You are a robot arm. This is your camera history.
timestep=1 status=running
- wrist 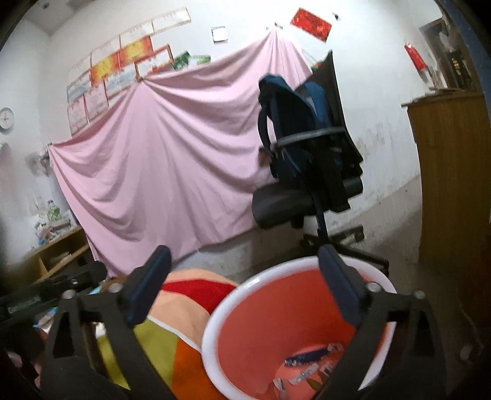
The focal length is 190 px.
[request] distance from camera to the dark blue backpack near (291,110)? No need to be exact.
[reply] 57 cm
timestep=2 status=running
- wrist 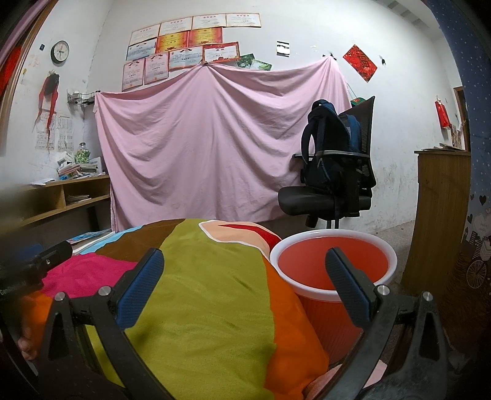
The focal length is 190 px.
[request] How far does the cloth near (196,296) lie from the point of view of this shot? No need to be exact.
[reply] 20 cm
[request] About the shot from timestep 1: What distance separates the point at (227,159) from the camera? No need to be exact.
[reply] 107 cm
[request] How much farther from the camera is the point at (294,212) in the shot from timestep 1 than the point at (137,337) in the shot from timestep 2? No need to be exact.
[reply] 46 cm
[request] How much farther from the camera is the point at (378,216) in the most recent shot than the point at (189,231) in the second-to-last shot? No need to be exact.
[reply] 25 cm
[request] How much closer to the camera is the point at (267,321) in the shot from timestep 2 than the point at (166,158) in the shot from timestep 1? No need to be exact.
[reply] 87 cm
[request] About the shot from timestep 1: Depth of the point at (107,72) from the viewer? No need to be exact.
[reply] 89 cm
